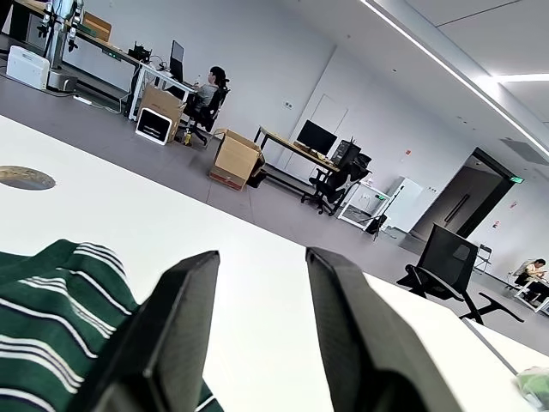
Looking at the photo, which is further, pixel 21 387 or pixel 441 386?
pixel 21 387

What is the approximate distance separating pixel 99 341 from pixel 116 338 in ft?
0.50

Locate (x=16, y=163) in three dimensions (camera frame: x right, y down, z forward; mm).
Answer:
(-333, -81, 336)

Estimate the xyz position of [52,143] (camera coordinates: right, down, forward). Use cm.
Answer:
(-35.3, -13.2, 41.8)

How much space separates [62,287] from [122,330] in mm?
187

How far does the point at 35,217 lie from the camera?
27.9 cm

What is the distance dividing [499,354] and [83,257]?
2.753 ft

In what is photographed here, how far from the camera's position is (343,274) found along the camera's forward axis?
0.07 metres

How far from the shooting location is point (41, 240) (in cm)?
25.4

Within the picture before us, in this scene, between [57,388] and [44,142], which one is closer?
[57,388]

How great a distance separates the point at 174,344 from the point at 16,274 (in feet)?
0.72

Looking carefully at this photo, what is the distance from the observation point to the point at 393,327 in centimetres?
6.2

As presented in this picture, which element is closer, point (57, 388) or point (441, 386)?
point (441, 386)

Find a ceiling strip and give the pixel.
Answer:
[428, 39]

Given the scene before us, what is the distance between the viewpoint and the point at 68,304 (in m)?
0.18

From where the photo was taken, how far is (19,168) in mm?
329

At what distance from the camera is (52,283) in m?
0.20

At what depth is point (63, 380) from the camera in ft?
0.46
